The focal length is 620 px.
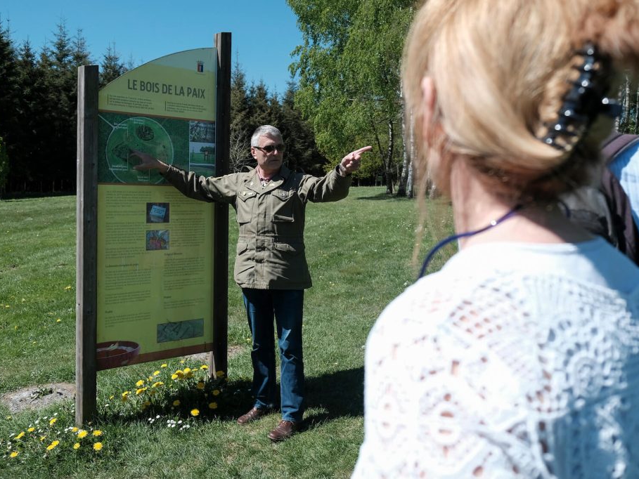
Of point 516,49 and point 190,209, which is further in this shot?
point 190,209

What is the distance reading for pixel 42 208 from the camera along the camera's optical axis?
2590 cm

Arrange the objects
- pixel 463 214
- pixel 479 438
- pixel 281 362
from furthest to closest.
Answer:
pixel 281 362, pixel 463 214, pixel 479 438

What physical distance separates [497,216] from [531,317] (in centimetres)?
16

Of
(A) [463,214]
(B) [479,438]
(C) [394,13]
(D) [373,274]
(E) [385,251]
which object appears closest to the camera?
(B) [479,438]

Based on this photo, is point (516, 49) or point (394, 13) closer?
point (516, 49)

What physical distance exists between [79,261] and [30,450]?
1.37m

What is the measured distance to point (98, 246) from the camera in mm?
4702

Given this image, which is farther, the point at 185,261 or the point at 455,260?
the point at 185,261

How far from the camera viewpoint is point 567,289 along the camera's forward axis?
907 mm

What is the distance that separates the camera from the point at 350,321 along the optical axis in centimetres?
783

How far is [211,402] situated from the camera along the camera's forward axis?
5120mm

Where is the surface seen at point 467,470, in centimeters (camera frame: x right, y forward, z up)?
(20, 83, -31)

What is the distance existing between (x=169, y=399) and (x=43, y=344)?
2.98m

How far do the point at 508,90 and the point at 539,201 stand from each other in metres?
0.18

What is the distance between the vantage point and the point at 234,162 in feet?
135

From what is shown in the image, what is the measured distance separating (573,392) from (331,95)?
3255cm

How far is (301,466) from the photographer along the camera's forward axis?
164 inches

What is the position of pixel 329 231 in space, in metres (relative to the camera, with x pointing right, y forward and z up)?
(0.25, 15.75, 0.20)

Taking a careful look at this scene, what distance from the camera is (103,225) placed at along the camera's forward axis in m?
4.72

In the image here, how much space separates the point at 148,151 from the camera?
16.1 ft

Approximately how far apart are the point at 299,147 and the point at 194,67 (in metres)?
52.7

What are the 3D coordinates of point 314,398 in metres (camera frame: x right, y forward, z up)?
(-0.04, 5.32, -1.36)
